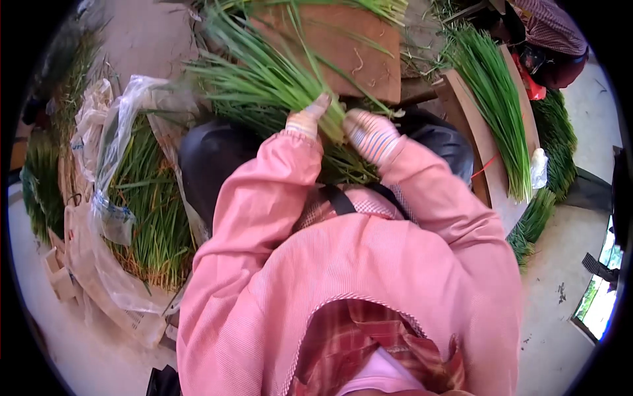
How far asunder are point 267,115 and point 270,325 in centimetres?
51.4

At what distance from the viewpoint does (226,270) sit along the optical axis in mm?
232

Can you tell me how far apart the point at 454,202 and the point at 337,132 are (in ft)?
0.721

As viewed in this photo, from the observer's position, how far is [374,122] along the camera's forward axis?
0.942 feet

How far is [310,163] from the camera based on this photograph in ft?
0.963

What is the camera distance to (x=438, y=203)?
0.257 m

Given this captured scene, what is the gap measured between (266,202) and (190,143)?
0.154 meters

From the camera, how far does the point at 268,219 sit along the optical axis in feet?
0.912

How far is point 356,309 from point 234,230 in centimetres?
18.2

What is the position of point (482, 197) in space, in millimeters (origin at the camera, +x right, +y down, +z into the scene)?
(497, -10, 470)

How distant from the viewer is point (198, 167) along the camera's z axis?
26.9 centimetres

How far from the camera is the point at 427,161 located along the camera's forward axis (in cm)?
26.8

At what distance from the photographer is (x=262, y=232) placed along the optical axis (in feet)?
0.869

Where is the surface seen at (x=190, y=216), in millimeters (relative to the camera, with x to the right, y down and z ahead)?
(-338, 42, 454)

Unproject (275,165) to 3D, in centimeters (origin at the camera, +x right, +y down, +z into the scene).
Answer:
(-6.1, -5.0, 27.8)

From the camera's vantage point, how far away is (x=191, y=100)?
413 millimetres

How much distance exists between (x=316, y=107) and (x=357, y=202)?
0.167 metres
